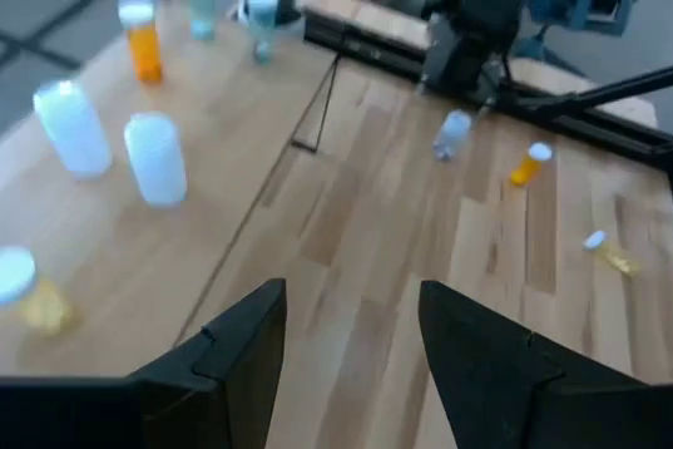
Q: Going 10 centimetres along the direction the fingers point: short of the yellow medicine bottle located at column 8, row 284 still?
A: no
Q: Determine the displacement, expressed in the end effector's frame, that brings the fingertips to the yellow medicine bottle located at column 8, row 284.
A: You'd move 15.8 centimetres left, 3.3 centimetres down and 7.1 centimetres forward.
